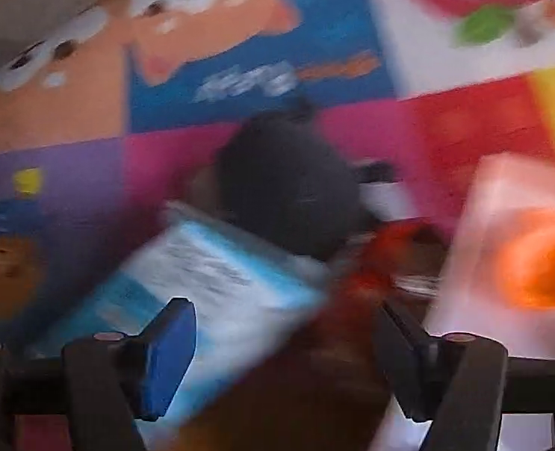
Find the real distance, not the image one, between point (261, 278) and point (541, 25).
A: 29 cm B: 16 cm C: 96 cm D: 53 cm
A
Find the real distance, not the image one, between point (428, 284) and point (363, 169).
A: 9 cm B: 1 cm C: 3 cm D: 5 cm
A
Find the real distance, not the image one, between point (531, 48) and point (340, 98).
A: 15 cm B: 28 cm C: 99 cm D: 52 cm
A
Which has the larger depth value, point (270, 273) or point (541, 25)?
A: point (541, 25) B: point (270, 273)
A
